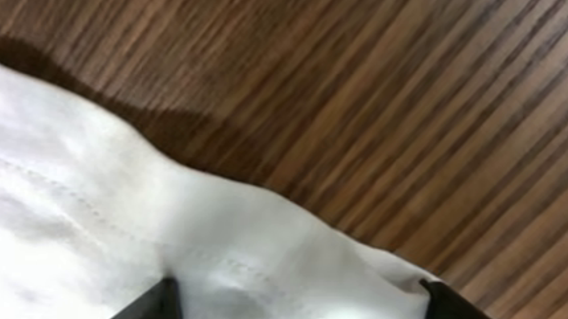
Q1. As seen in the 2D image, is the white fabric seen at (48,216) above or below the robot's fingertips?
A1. above

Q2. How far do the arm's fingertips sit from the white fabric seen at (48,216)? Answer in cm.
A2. 5.8

